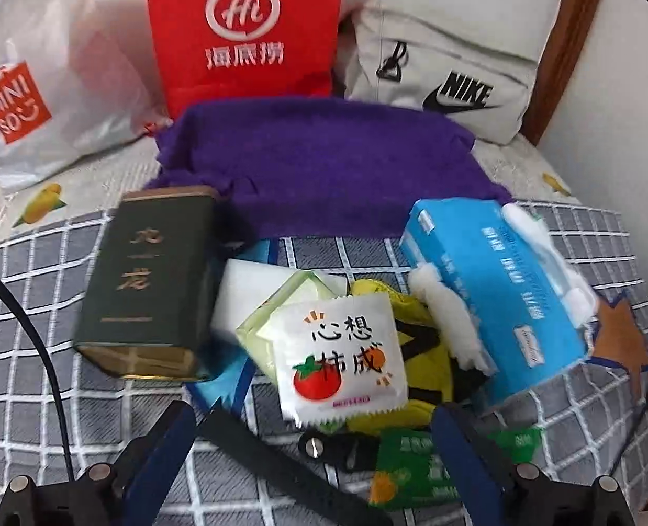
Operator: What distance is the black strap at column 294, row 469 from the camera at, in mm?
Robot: 156 mm.
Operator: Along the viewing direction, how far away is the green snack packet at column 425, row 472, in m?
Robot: The green snack packet at column 425, row 472 sits about 0.151 m away.
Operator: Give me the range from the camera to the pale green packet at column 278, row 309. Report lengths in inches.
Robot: It's about 6.4 in away.
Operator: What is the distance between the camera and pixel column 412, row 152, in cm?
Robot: About 36.7 cm from the camera.
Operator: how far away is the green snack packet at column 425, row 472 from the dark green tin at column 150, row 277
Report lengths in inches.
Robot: roughly 7.6 in
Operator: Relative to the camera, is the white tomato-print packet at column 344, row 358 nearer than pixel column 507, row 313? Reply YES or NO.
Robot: YES
